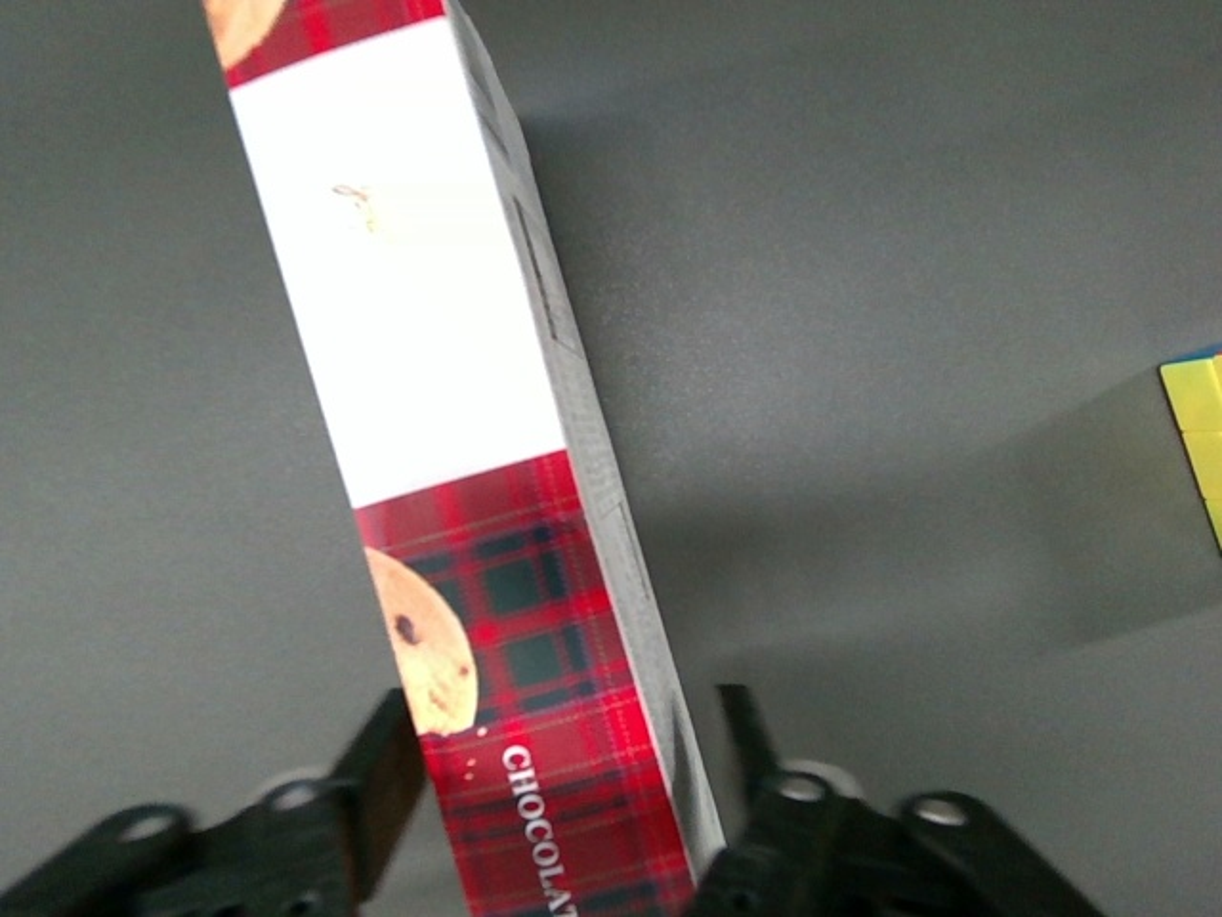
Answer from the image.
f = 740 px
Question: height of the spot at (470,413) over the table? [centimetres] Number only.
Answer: 8.3

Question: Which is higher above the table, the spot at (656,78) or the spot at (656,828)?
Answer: spot at (656,828)

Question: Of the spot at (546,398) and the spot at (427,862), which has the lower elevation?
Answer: spot at (427,862)

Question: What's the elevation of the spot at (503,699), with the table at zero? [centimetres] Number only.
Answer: 8.3

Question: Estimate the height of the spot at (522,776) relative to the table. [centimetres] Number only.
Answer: 8.3

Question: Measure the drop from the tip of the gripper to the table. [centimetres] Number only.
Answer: 4.4

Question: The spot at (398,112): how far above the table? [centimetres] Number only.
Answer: 8.4

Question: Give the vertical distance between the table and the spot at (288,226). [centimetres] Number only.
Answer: 8.5

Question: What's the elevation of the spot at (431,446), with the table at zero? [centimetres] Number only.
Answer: 8.3

